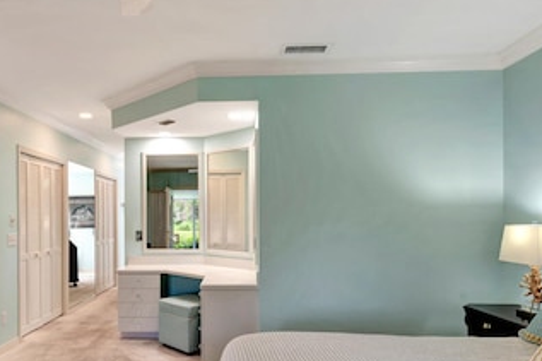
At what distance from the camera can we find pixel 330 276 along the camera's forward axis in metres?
3.42

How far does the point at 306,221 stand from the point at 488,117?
162cm

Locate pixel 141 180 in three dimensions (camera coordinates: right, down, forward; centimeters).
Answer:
(-159, 2, 483)

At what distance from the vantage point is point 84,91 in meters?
3.95

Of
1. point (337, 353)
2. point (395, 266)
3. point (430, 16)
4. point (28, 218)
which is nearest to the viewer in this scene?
point (337, 353)

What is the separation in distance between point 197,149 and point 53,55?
204cm

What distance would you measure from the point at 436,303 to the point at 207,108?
8.16 ft

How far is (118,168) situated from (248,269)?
470 cm

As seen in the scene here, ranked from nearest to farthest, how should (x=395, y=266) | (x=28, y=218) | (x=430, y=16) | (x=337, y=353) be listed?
(x=337, y=353) → (x=430, y=16) → (x=395, y=266) → (x=28, y=218)

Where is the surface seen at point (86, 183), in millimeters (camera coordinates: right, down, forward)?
(-4079, 94, 8618)

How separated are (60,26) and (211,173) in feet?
8.03

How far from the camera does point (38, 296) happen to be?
4.49 meters

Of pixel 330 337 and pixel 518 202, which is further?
pixel 518 202

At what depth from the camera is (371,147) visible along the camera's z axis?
3549 millimetres

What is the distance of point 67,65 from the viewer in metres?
3.28

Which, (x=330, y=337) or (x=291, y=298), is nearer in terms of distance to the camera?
(x=330, y=337)

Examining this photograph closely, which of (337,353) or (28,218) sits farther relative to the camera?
(28,218)

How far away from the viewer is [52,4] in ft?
7.67

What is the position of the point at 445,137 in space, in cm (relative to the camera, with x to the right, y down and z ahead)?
(133, -31, 358)

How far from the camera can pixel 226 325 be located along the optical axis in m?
3.37

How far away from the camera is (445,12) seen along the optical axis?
9.36 ft

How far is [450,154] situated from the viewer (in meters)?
3.58

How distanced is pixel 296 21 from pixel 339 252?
1.76 metres
